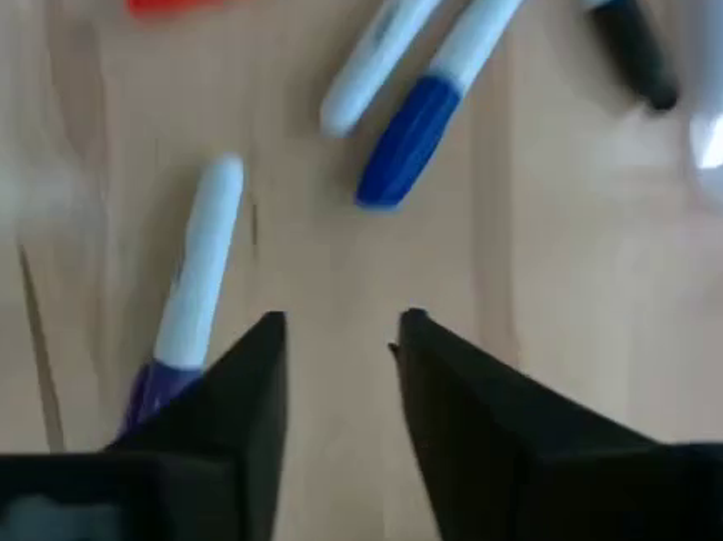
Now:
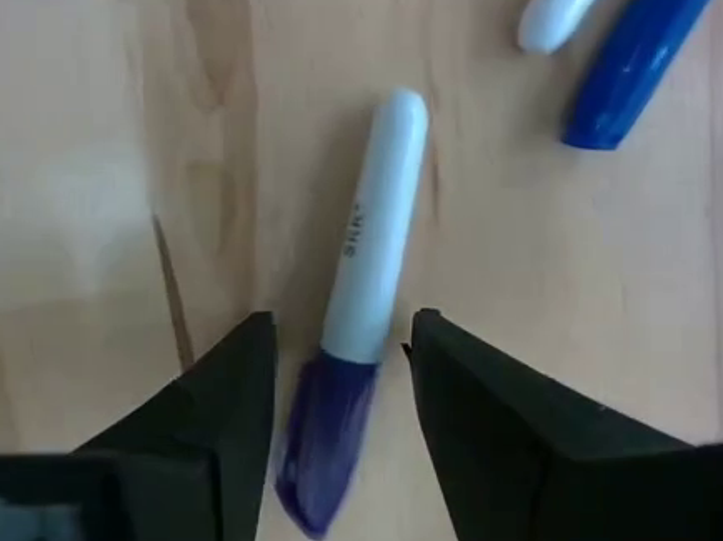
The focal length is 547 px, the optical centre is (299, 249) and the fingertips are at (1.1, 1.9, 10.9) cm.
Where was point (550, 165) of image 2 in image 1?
[347, 220]
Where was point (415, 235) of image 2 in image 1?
[235, 268]
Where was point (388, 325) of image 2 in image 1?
[208, 340]
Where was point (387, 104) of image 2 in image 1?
[214, 165]
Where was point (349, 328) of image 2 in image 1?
[177, 342]
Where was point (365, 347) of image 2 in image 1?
[189, 357]
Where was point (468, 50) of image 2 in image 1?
[284, 128]
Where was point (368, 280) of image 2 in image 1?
[193, 304]
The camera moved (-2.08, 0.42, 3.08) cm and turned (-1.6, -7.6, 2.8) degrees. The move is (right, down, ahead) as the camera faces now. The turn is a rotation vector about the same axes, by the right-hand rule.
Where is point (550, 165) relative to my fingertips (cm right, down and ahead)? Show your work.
Match in image 1: (347, 220)
Lens distortion: small
With the camera's turn undone = (347, 220) rotated by (1.6, 7.6, -2.8) degrees = (420, 200)
Disparity in x = 420 − 550 = -130 px
Pixels from centre = 420 − 299 = 121 px
Depth = (focal length × move right − pixels from centre × move ahead) / disparity = (547 × (-2.08) − 121 × 3.08) / (-130) = (-1137.76 − 372.68) / (-130) = -1510.44 / (-130) = 11.6 cm
Right of the camera = (x − centre x) × depth / focal length = (550 − 299) × 11.6 / 547 = 5.3 cm
Down from the camera = (y − centre y) × depth / focal length = (165 − 249) × 11.6 / 547 = -1.8 cm
From the fingertips = (right, down, depth) − fingertips = (5.3, -1.8, 11.6) − (1.1, 1.9, 10.9) = (4.2, -3.7, 0.7) cm
Between the fingers? no
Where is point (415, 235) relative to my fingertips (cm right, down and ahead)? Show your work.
Match in image 1: (235, 268)
Lens distortion: small
With the camera's turn undone = (235, 268) rotated by (1.6, 7.6, -2.8) degrees = (308, 254)
Disparity in x = 308 − 415 = -107 px
Pixels from centre = 308 − 299 = 9 px
Depth = (focal length × move right − pixels from centre × move ahead) / disparity = (547 × (-2.08) − 9 × 3.08) / (-107) = (-1137.76 − 27.72) / (-107) = -1165.48 / (-107) = 10.9 cm
Right of the camera = (x − centre x) × depth / focal length = (415 − 299) × 10.9 / 547 = 2.3 cm
Down from the camera = (y − centre y) × depth / focal length = (235 − 249) × 10.9 / 547 = -0.3 cm
From the fingertips = (right, down, depth) − fingertips = (2.3, -0.3, 10.9) − (1.1, 1.9, 10.9) = (1.2, -2.2, 0.0) cm
Between the fingers? no
